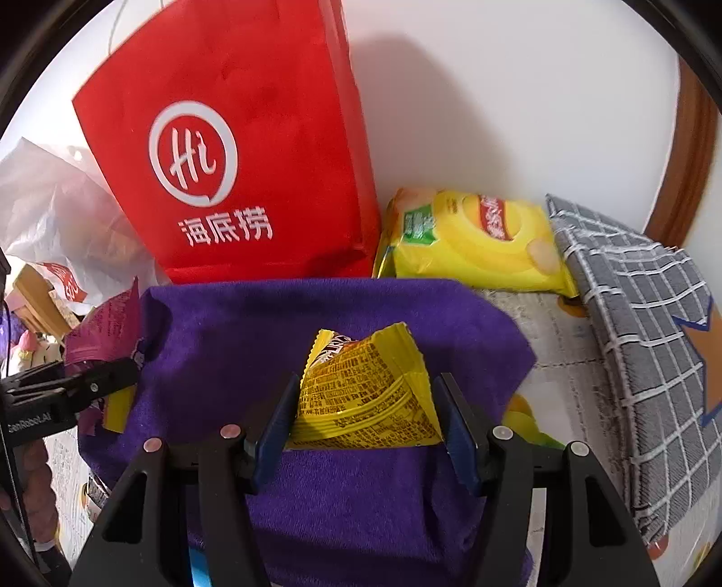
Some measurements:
1. Is the small yellow packet seen at column 366, row 393 nearer the camera than the purple cloth seen at column 343, row 316 is? Reply YES or NO.
YES
2. Of the red bag seen at column 253, row 149 and the yellow chips bag seen at column 479, row 239, is the latter farther from the camera? Reply YES or NO.
YES
3. Find the real distance, not the image one, between the yellow chips bag seen at column 479, row 239 and the purple cloth seen at column 343, row 316.
Approx. 131 mm
4. Quick one: depth of the surface at column 326, row 519?
Approx. 132 mm
5. What distance separates the surface at column 421, row 468 from the camera?
Approx. 141 mm
6. In this picture, how far from the camera is the surface at column 184, row 369?
Approx. 215 mm
7. How far is the red bag seen at column 253, row 149 from the small yellow packet seen at column 366, row 393?
Approx. 152 mm
8. What depth does the camera see the surface at column 315, row 304 at?
Approx. 224 mm
